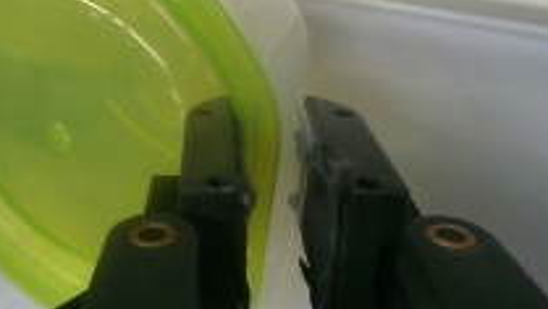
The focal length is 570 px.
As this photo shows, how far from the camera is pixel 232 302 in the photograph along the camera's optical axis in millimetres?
78

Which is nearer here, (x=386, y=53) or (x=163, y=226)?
(x=163, y=226)

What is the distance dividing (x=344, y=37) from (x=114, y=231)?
0.133 metres

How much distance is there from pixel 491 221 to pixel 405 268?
0.090m

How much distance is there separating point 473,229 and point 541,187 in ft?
0.287

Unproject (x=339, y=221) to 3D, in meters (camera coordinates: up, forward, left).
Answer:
(-0.009, 0.078, -0.008)

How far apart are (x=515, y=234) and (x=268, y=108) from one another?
84mm

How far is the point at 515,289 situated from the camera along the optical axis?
0.216ft

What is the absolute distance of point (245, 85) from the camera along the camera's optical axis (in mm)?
101

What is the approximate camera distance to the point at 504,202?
155mm

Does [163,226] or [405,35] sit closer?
[163,226]

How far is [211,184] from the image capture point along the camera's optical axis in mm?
79

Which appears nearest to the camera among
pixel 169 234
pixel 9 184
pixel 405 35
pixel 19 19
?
pixel 169 234

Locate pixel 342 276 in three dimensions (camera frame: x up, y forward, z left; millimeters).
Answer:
(-16, 80, -9)

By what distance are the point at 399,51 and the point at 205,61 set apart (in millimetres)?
92

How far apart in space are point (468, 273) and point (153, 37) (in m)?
0.071

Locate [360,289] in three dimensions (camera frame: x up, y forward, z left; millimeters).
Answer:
(-18, 80, -11)

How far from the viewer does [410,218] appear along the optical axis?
0.260 ft

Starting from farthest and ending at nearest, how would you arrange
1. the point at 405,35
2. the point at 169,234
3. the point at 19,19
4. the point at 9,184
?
1. the point at 405,35
2. the point at 9,184
3. the point at 19,19
4. the point at 169,234

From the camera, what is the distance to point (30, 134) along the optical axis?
13.6 cm

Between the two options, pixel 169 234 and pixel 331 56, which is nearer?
pixel 169 234

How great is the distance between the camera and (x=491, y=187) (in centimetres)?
15.8

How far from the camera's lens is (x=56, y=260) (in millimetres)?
155
